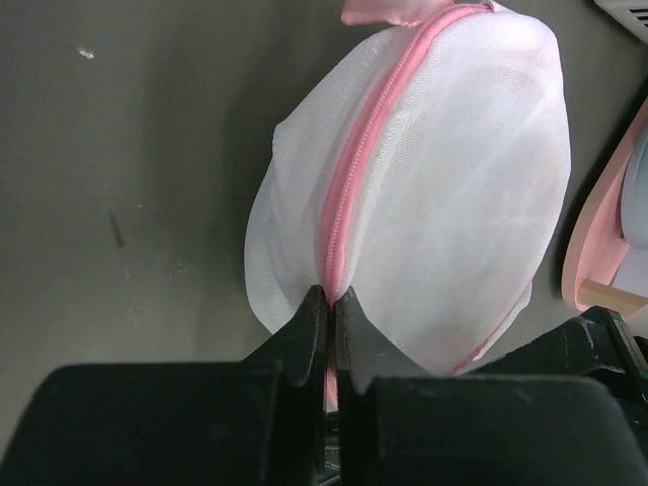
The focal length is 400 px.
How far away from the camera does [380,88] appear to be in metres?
0.128

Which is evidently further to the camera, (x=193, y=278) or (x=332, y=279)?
(x=193, y=278)

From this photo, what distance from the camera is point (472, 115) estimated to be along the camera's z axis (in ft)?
0.536

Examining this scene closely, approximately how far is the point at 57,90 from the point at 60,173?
0.027 m

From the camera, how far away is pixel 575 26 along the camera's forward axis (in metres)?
0.327

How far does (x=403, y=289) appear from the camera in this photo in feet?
0.602

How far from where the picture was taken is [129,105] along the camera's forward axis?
14.0 cm

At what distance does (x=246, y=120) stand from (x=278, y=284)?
0.234 ft

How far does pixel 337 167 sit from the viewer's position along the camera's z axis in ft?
0.416

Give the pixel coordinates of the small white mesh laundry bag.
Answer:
(456, 182)

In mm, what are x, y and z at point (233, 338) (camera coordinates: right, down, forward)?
(-48, 48, 198)

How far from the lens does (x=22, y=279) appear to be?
13.5 cm

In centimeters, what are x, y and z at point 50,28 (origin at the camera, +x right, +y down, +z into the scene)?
(-8.6, -6.6, 12.1)

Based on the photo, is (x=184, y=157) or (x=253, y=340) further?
(x=253, y=340)

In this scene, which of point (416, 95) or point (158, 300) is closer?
point (416, 95)

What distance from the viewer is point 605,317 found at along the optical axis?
13.9 centimetres

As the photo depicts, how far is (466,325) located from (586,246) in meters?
0.320

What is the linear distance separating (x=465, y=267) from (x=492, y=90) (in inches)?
3.25
